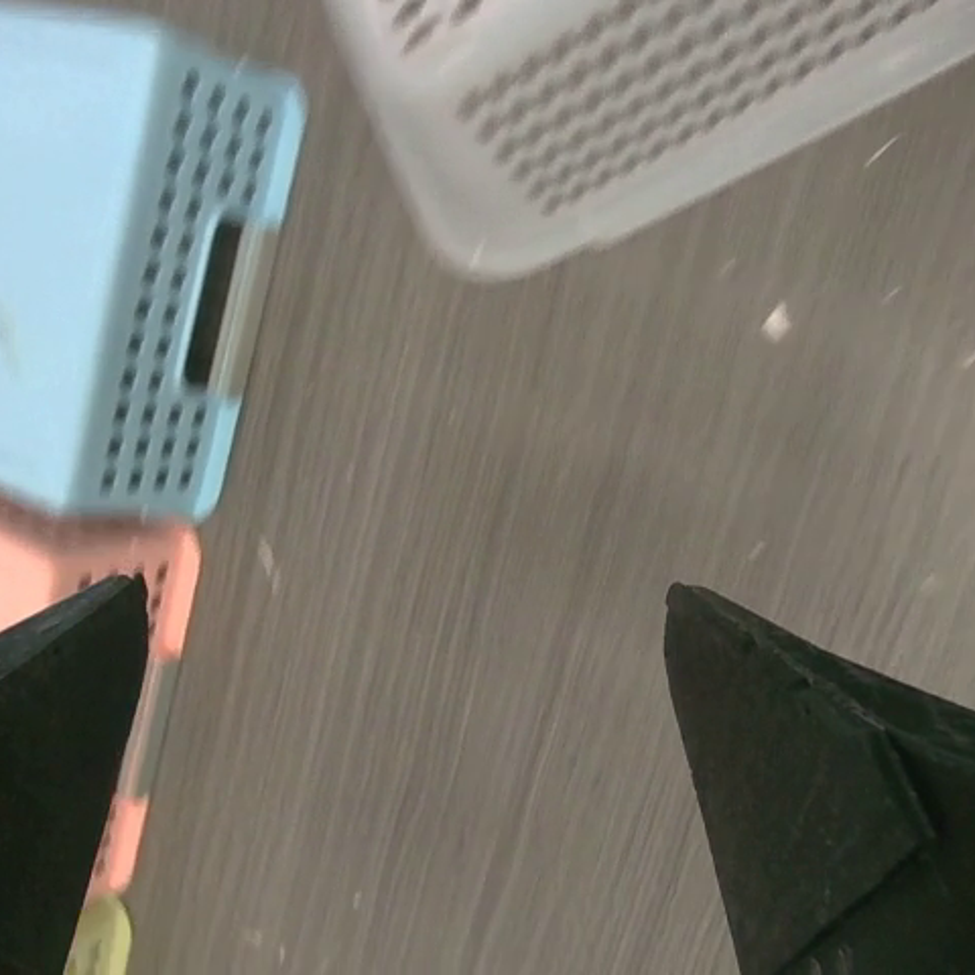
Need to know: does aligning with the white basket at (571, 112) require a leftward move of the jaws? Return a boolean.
False
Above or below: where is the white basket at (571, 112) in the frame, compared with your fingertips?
Above
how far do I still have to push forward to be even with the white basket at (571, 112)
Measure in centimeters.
19.9
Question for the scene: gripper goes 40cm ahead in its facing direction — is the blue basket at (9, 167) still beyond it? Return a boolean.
False
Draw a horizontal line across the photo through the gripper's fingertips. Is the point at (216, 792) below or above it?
Below
